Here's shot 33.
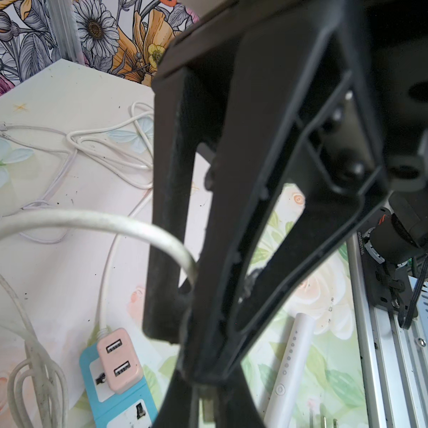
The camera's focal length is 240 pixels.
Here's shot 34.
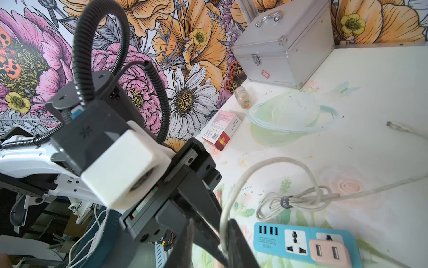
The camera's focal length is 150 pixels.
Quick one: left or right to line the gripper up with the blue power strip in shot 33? left
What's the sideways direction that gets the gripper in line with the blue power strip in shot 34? right
